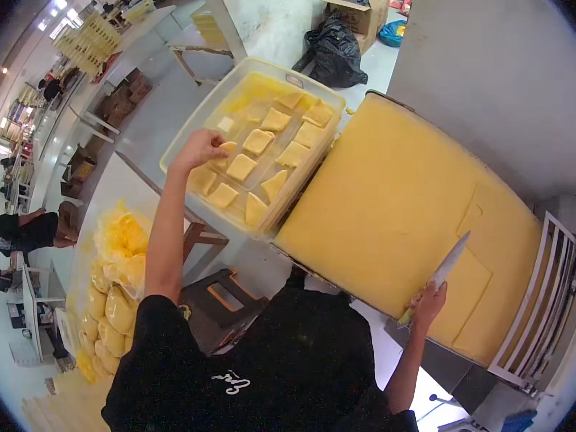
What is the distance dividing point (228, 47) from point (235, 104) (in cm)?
88.0

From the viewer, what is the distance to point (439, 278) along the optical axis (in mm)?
395

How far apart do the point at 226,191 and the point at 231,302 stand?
30.22 inches

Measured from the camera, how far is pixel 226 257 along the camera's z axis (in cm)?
144.5

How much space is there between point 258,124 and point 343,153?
224 millimetres

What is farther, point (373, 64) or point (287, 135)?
point (373, 64)

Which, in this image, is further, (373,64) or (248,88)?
(373,64)

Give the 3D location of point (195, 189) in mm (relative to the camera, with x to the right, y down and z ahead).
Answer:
(-211, -60, 474)

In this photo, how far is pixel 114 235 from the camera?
65.2 centimetres

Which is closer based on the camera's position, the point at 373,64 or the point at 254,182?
the point at 254,182

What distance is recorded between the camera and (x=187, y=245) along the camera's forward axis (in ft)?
2.66

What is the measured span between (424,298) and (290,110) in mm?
532

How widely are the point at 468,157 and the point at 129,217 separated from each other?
117.0 centimetres

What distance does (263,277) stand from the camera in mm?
1448

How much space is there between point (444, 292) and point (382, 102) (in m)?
0.53

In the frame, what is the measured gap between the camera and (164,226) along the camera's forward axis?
35.1cm

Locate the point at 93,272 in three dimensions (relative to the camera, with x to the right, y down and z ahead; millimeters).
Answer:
(-962, 276, 748)

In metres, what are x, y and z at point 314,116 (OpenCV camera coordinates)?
(0.060, -0.228, 0.472)

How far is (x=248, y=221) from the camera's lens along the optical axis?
0.46 metres

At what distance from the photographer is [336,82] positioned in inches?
57.62

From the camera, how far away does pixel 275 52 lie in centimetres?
122.4
